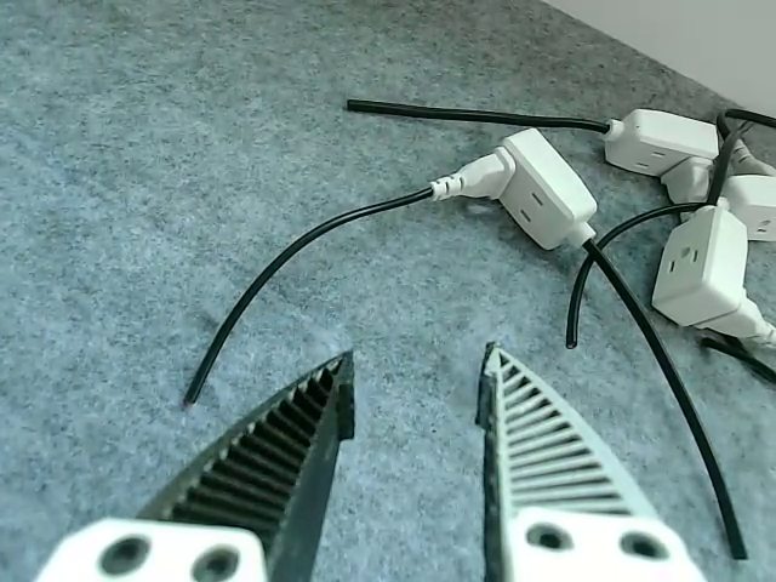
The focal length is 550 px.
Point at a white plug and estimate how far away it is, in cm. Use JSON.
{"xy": [650, 142], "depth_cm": 26.8}
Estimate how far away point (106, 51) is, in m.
0.251
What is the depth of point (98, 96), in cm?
23.6
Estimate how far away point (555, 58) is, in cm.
32.5
